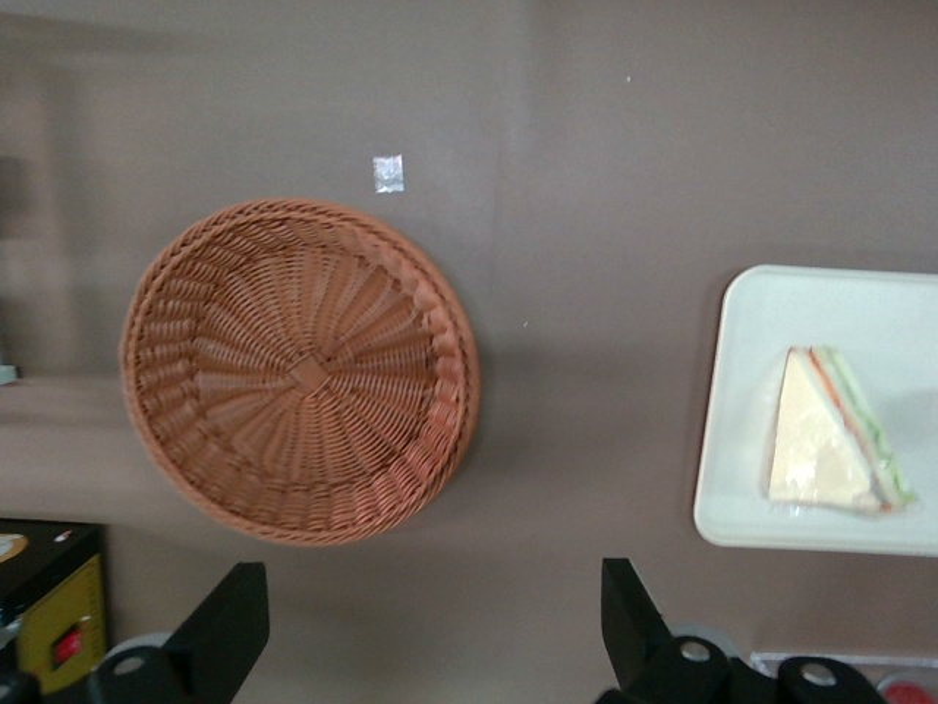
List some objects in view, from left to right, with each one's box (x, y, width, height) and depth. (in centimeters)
black and yellow box: [0, 519, 108, 175]; 48.1 cm
brown wicker basket: [122, 199, 357, 345]; 50.1 cm
white tray: [695, 265, 243, 291]; 51.0 cm
triangular sandwich: [768, 346, 147, 166]; 47.5 cm

